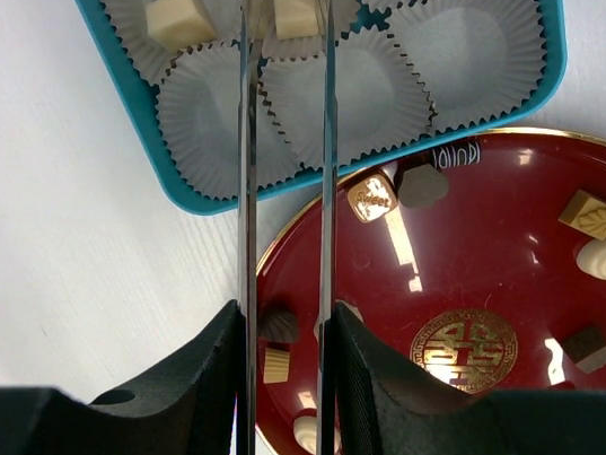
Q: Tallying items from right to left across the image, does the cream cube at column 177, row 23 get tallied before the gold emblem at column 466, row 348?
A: no
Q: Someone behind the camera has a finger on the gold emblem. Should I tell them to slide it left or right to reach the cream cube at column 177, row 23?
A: left
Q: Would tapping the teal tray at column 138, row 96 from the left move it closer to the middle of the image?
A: yes
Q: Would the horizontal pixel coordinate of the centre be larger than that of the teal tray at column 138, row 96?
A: yes
